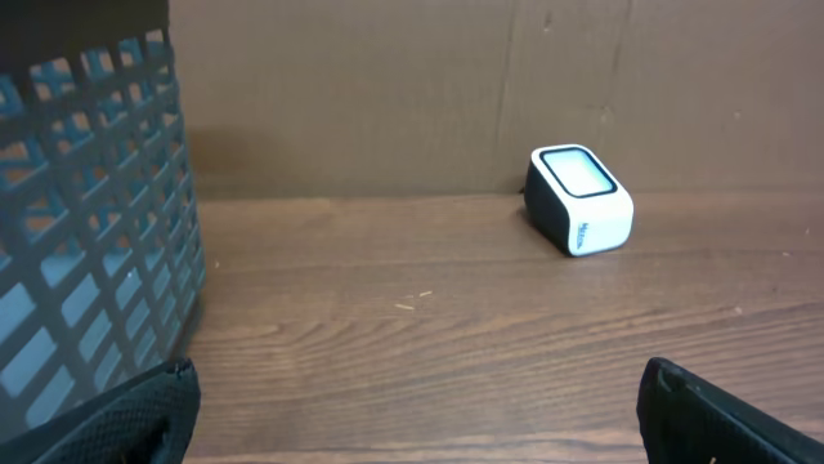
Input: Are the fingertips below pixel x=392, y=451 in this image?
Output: no
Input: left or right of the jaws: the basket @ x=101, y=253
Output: left
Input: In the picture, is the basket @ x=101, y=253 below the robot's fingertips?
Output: no
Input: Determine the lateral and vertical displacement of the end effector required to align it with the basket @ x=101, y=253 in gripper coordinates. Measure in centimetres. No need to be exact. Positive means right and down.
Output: -16, 3
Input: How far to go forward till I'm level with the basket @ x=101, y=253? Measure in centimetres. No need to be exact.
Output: 11
